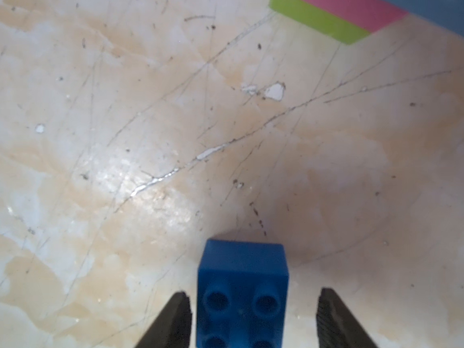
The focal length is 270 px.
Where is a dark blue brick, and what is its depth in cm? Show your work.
Pixel: (241, 300)
Edges: (198, 297), (286, 303)
Span in the image = sqrt((286 - 198)^2 + (303 - 297)^2) = 88 px
True span ≈ 3.0 cm
Distance from the camera = focal length * true span / span in the image = 270 * 3.0 / 88 = 9.2 cm
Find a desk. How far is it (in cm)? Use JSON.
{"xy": [29, 97], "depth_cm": 9.9}
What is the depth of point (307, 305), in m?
0.118
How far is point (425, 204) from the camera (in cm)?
10.9
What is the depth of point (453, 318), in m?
0.119
